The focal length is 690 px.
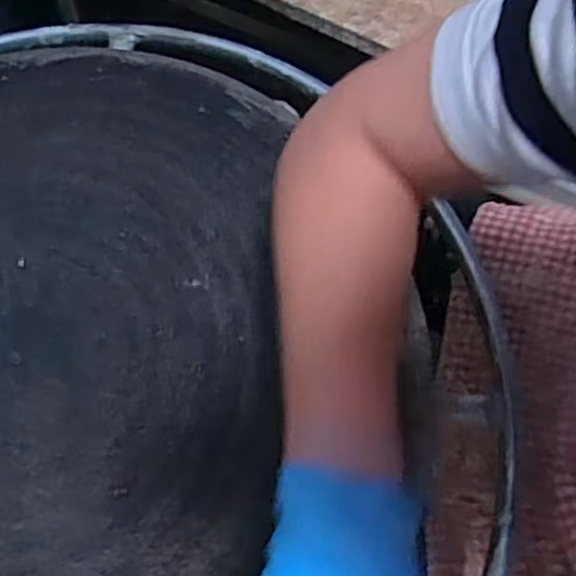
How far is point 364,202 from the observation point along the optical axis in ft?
1.196

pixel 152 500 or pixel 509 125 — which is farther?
pixel 152 500

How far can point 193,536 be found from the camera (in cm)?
45.5

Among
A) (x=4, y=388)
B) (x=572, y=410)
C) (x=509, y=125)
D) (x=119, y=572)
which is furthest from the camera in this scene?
(x=572, y=410)

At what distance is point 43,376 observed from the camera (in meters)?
0.493

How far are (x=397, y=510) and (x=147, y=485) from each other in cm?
19.7

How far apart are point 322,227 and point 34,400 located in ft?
0.832

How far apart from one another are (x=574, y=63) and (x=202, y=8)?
786 mm

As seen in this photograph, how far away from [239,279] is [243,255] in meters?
0.020

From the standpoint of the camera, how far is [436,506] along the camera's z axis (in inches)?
23.63

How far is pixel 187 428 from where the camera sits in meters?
0.483

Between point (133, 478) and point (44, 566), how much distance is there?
0.073m

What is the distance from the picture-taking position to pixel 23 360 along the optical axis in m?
0.499

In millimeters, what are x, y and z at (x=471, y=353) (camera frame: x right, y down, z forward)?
(161, 55, 628)

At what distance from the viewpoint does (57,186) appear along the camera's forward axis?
1.831 ft

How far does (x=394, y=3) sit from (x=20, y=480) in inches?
20.88

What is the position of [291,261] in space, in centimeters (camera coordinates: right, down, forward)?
(0.1, -1.5, 37.8)

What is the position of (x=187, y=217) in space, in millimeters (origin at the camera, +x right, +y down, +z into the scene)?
(-81, -57, 545)

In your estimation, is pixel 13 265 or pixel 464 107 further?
pixel 13 265

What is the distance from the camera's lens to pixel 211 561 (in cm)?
45.0

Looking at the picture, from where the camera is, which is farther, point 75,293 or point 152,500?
point 75,293

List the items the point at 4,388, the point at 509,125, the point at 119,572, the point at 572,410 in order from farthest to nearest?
the point at 572,410, the point at 4,388, the point at 119,572, the point at 509,125

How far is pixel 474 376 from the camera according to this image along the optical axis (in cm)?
62.7
